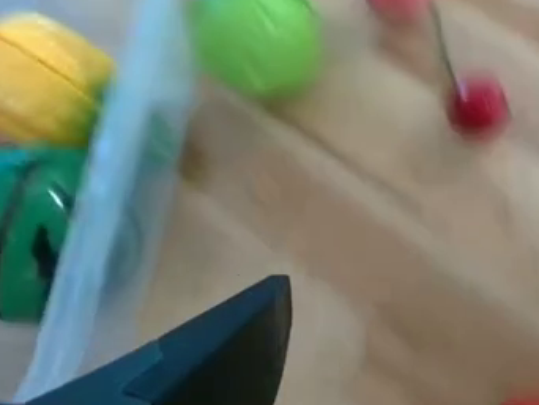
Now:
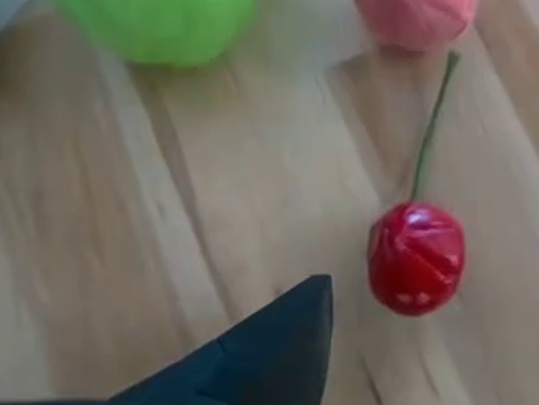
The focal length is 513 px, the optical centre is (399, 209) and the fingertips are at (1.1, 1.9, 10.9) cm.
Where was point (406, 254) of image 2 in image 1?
[472, 100]
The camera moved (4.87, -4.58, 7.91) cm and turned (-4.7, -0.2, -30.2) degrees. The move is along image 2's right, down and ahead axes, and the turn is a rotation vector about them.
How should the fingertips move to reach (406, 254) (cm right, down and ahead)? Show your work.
In image 1: (472, 100)
Lens distortion: small
Corrected for the turn = (472, 100) rotated by (4.7, 0.2, 30.2) degrees = (532, 110)
Shift in y = 110 - 254 = -144 px
Pixels from centre = 110 - 209 = -99 px
Depth = (focal length × move down - pixels from centre × move ahead) / shift = (513 × (-4.58) - (-99) × 7.91) / (-144) = (-2349.54 - (-783.09)) / (-144) = -1566.45 / (-144) = 10.9 cm
Right of the camera = (x - centre x) × depth / focal length = (406 - 399) × 10.9 / 513 = 0.1 cm
Down from the camera = (y - centre y) × depth / focal length = (254 - 209) × 10.9 / 513 = 1.0 cm
Offset = (right, down, depth) - fingertips = (0.1, 1.0, 10.9) - (1.1, 1.9, 10.9) = (-1.0, -0.9, 0.0) cm
Is that point where the fingertips would close? yes
